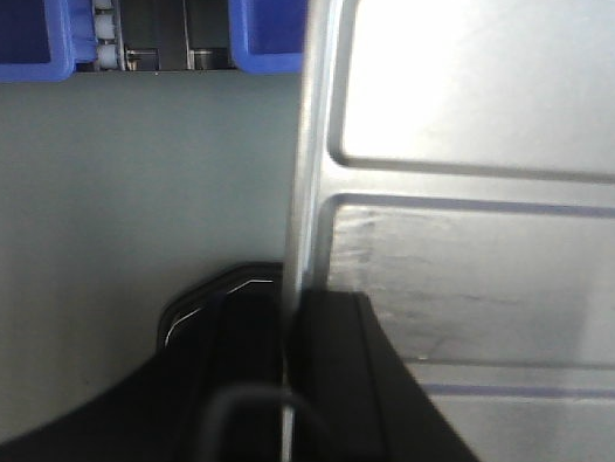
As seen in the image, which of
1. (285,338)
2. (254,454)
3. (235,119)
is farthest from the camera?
(235,119)

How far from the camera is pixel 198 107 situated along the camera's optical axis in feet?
3.006

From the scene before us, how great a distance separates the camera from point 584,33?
115 millimetres

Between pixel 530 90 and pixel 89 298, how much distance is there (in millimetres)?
891

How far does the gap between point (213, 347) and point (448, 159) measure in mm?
62

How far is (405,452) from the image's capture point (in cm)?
6.9

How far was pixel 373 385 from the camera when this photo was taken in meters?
0.085

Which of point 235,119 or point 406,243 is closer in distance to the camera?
point 406,243

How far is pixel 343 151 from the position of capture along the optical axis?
0.378ft

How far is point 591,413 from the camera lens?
0.146m

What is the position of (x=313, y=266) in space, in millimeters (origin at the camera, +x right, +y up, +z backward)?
(1, -7, -121)

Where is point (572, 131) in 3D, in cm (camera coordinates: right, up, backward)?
(5.4, 2.0, -12.1)

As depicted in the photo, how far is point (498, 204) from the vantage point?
12.4 cm

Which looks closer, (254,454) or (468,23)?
(254,454)

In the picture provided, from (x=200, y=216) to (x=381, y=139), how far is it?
830mm

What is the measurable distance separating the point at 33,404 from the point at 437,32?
0.975 metres

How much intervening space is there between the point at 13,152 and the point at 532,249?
916 millimetres

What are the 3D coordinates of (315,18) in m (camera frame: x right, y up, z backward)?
(0.001, 0.041, -0.111)

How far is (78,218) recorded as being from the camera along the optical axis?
88.4 centimetres

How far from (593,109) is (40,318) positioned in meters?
0.928

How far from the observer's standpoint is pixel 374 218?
0.121m

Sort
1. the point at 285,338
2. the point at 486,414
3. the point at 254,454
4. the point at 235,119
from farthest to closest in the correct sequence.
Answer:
the point at 235,119
the point at 486,414
the point at 285,338
the point at 254,454

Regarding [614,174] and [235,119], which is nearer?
[614,174]
